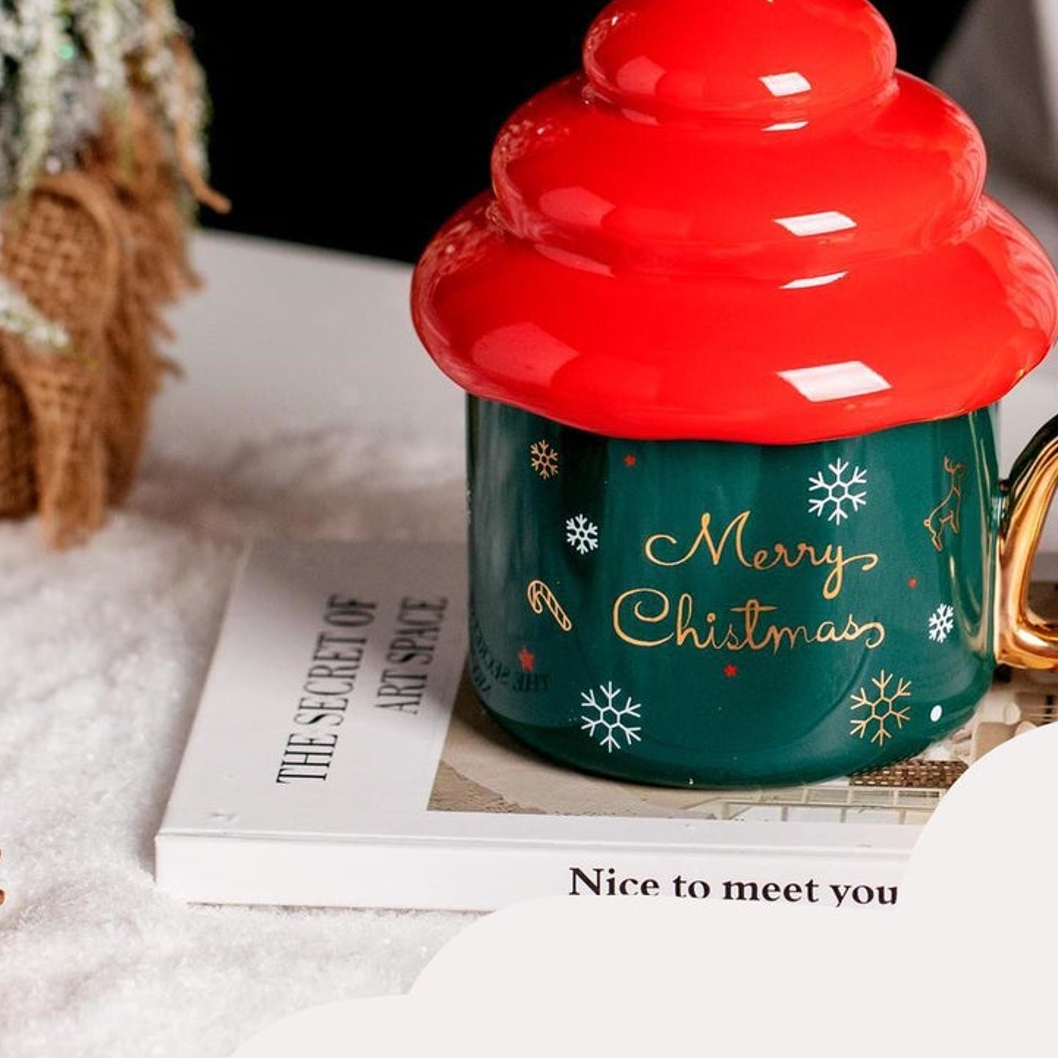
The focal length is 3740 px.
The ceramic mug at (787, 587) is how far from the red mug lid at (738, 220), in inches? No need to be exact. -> 2 inches or so.
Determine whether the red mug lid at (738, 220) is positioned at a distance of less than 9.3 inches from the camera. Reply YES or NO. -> NO.
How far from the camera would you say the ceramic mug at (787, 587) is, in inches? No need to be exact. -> Looks like 23 inches.
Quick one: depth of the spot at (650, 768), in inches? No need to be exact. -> It's roughly 24 inches from the lens.
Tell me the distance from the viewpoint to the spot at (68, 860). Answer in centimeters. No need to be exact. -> Its depth is about 60 centimeters.
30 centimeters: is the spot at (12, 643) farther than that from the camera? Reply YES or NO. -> YES.
